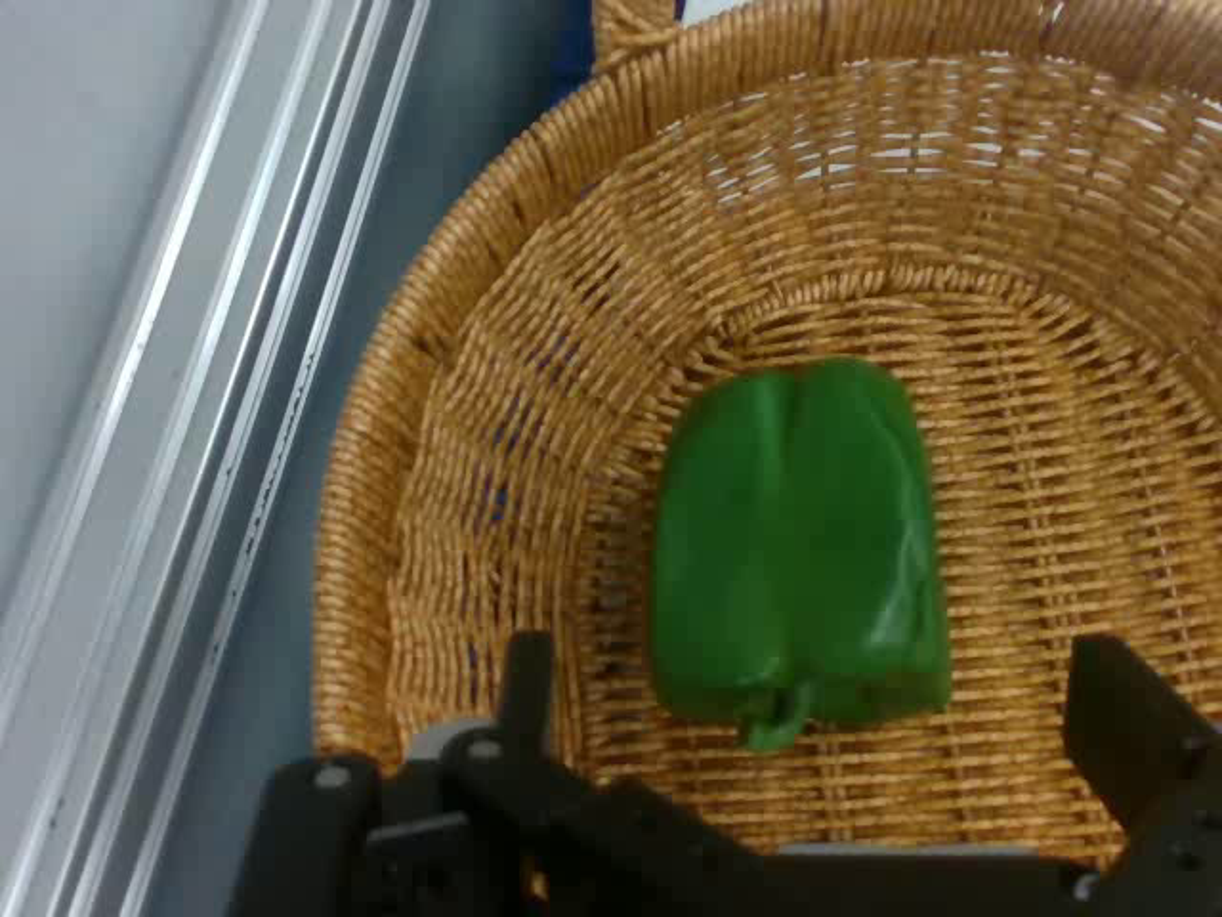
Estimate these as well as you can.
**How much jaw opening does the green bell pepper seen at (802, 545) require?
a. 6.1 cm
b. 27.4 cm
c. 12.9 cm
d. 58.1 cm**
a. 6.1 cm

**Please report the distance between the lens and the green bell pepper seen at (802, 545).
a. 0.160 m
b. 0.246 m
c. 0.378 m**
b. 0.246 m

